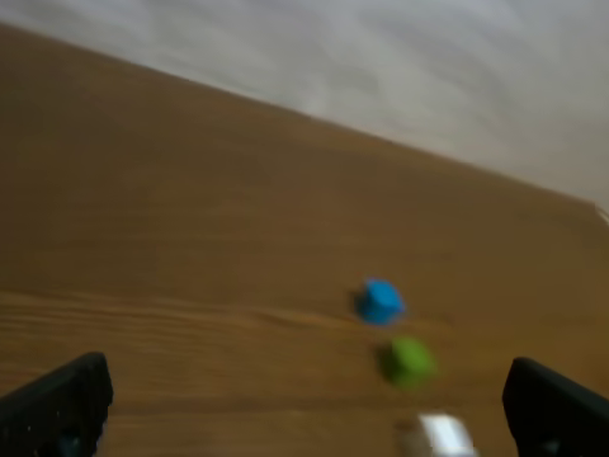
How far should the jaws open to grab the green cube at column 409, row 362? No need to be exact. 4 centimetres.
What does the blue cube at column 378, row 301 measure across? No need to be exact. 4 centimetres.
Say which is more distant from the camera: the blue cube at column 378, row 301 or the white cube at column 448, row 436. The blue cube.
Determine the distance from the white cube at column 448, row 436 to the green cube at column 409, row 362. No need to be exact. 6 centimetres.
